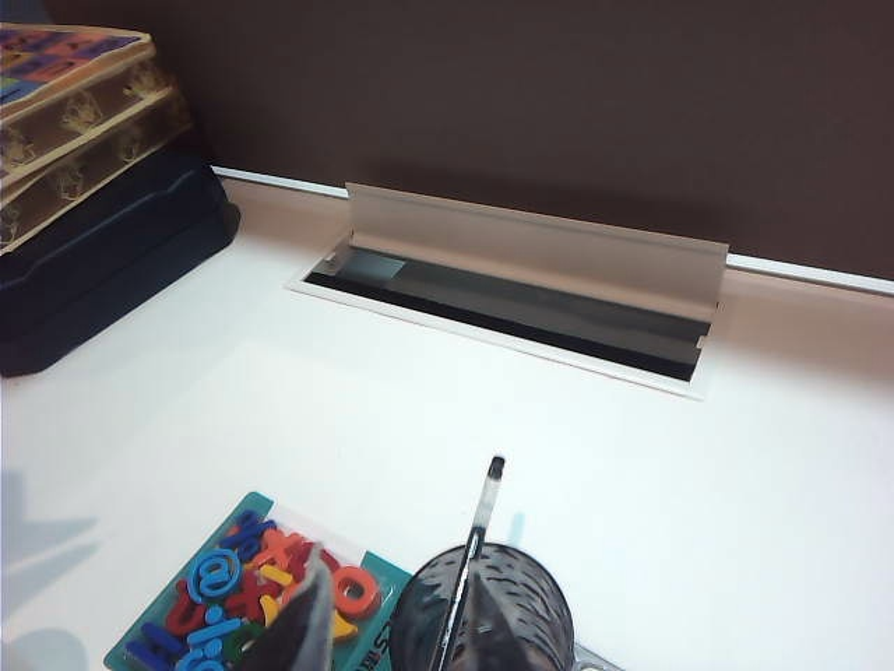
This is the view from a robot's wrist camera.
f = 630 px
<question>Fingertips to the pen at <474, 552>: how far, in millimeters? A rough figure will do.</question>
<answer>About 194 mm</answer>
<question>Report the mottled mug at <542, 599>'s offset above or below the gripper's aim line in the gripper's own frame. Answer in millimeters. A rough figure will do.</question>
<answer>Down: 154 mm</answer>
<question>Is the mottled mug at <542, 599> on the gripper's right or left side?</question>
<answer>Right</answer>
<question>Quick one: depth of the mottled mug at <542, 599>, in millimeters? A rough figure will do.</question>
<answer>About 269 mm</answer>
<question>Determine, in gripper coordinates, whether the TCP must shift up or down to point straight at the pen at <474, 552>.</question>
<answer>Down</answer>
